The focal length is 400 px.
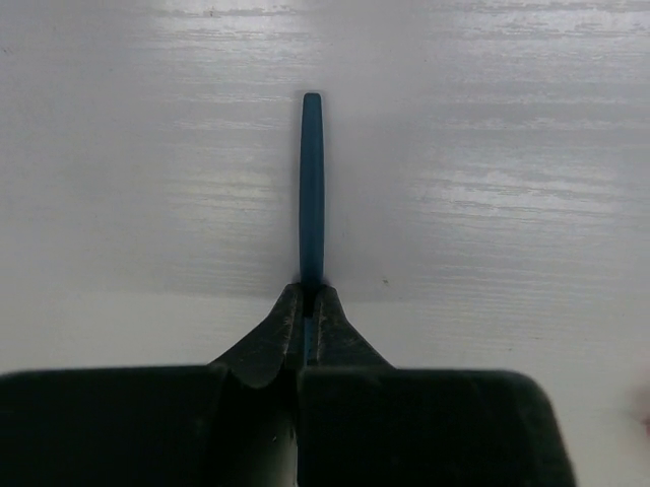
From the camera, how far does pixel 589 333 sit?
15.3 cm

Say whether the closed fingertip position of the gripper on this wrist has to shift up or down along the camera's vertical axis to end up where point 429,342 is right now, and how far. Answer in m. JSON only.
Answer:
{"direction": "down", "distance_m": 0.021}

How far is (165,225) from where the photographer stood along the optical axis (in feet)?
0.454

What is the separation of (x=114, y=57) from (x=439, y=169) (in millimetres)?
100

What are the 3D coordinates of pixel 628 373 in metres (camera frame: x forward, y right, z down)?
(0.033, 0.025, 0.010)

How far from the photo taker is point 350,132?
4.66 inches

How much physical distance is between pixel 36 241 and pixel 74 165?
0.038 meters

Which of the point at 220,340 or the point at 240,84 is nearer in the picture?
the point at 220,340

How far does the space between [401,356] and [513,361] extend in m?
0.106

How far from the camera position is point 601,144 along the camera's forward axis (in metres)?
0.116

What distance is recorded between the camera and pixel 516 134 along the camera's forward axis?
0.380 ft

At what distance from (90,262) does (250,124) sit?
8.4 centimetres

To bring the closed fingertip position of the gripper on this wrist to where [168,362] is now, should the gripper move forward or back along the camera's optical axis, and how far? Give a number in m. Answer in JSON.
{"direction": "forward", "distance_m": 0.025}

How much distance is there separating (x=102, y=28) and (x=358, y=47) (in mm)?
70

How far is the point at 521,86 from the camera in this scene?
10.9cm

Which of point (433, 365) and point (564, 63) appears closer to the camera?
point (433, 365)

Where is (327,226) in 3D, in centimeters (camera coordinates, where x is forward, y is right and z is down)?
(13.5, 0.0, -0.8)

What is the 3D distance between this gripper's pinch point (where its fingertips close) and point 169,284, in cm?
5.5

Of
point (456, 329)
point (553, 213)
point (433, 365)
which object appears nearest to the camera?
point (433, 365)

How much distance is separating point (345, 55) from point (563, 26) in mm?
56

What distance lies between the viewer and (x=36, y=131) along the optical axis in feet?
0.404

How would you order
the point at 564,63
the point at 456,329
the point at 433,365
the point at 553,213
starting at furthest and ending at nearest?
1. the point at 456,329
2. the point at 553,213
3. the point at 564,63
4. the point at 433,365

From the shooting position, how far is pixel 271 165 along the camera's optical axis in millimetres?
125

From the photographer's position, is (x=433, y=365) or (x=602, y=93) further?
(x=602, y=93)

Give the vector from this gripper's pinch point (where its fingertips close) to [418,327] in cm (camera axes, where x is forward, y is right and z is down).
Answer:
(0.7, 4.2, 1.5)

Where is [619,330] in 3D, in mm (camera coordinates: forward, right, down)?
(152, 112, 31)

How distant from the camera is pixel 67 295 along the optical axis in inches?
6.18
